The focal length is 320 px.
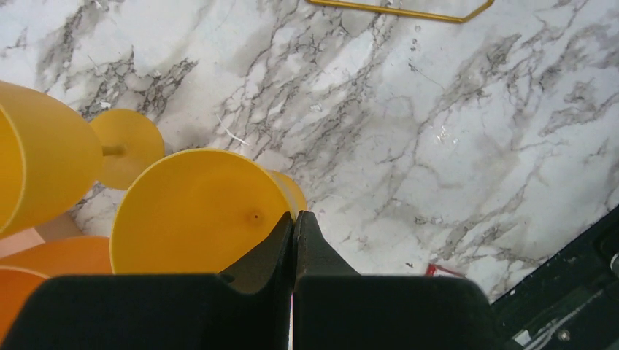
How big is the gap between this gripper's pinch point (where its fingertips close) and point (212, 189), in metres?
0.06

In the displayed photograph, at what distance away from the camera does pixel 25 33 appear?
0.904ft

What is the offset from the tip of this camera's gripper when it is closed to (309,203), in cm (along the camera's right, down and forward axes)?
(0.5, 0.6, 16.0)

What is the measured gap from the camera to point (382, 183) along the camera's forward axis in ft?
1.02

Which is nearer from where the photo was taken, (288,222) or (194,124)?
(288,222)

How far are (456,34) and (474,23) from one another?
20 millimetres

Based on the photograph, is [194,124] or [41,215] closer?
[41,215]

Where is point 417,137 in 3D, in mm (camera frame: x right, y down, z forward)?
(103, -40, 307)

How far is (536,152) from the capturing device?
31.7cm

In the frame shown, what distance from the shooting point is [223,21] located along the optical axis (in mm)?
284

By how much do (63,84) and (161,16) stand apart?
10.8 cm

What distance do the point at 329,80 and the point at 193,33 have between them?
0.13m

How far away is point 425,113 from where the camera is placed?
0.30 metres

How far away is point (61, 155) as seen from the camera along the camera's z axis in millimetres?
154

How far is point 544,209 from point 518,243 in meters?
0.04

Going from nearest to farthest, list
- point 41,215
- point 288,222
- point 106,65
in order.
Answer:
point 288,222 < point 41,215 < point 106,65

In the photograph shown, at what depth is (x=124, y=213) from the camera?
0.446 feet

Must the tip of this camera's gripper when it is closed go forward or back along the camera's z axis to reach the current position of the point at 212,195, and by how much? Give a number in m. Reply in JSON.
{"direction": "forward", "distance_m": 0.029}

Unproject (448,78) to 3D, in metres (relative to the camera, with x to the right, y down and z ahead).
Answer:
(0.131, -0.097, 0.303)

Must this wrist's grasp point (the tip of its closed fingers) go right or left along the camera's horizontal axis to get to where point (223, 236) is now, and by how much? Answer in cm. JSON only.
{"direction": "left", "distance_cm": 4.8}

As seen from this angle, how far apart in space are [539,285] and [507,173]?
0.13m

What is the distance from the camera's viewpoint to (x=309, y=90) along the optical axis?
0.30 meters

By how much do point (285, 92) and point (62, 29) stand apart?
203mm

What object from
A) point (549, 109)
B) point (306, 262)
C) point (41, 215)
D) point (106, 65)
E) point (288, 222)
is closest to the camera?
point (306, 262)

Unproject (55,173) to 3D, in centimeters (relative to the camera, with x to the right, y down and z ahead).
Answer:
(-12.4, -0.3, 15.1)

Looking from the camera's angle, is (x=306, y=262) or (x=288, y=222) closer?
(x=306, y=262)

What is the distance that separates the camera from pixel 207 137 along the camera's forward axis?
29.5 cm
